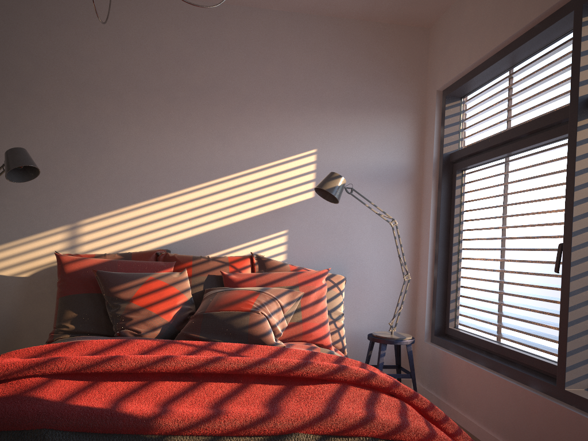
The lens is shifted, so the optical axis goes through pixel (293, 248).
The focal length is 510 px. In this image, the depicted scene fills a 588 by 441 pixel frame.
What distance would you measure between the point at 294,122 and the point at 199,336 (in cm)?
192

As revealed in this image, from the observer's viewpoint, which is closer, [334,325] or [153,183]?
[334,325]

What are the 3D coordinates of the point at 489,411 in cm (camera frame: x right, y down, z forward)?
(113, 94, 294)

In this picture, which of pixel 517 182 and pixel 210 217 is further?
pixel 210 217

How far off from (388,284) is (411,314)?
0.31m

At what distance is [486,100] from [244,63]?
1792 mm

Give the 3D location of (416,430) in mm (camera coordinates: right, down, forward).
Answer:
(427, 636, 1772)

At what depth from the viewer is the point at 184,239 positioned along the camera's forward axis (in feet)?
12.6

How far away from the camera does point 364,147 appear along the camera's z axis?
159 inches

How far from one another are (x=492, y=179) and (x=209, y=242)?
6.75 feet

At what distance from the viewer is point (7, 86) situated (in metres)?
3.65

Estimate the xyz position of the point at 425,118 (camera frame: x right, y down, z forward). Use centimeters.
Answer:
(106, -105, 410)

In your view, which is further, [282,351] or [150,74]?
[150,74]

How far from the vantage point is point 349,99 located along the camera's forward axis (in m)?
4.01

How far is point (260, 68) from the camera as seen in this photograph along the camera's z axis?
391cm

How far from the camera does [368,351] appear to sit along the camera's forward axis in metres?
3.74

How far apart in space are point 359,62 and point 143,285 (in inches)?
94.9

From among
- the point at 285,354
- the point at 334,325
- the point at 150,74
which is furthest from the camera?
the point at 150,74

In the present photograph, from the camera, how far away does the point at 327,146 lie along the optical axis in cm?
399

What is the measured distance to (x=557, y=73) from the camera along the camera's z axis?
9.05ft

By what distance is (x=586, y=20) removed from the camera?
94.6 inches

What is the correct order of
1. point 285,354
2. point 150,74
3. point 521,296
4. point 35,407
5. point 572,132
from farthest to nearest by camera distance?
point 150,74, point 521,296, point 572,132, point 285,354, point 35,407

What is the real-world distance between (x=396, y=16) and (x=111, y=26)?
2.16 meters
